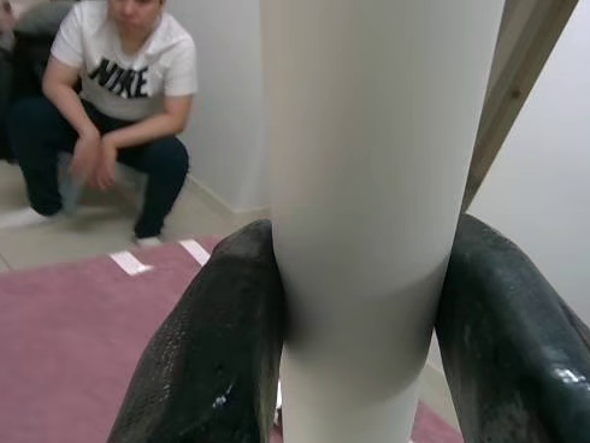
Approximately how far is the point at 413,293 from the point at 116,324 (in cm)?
49.3

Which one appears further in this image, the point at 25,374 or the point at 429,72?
the point at 25,374

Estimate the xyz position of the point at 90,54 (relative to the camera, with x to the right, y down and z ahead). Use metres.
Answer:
(-0.670, -0.548, 1.611)

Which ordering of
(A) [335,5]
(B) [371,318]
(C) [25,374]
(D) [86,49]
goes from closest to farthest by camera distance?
(A) [335,5], (B) [371,318], (C) [25,374], (D) [86,49]

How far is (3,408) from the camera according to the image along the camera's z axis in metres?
0.396

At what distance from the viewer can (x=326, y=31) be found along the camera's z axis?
61 millimetres

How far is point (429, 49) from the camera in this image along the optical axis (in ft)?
0.197

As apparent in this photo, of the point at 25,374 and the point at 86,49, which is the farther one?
the point at 86,49

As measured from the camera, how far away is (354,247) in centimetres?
7.3

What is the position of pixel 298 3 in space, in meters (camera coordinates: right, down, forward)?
(0.000, -0.028, 0.061)

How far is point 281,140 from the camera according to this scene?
0.235ft

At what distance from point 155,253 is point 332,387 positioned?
1.919 feet

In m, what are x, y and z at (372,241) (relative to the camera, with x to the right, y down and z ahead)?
(0.011, 0.003, 0.072)

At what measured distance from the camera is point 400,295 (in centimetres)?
7.7

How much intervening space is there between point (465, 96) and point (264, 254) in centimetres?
4.3

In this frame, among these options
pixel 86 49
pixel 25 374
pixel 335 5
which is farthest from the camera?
pixel 86 49

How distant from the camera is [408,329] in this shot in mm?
83

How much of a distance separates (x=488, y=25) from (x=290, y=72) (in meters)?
0.027

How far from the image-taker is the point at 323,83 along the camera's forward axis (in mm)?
64

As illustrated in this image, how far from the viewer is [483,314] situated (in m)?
0.070

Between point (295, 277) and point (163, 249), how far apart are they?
0.605 m

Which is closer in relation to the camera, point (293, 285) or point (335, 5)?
point (335, 5)

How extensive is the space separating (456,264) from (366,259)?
0.018 m
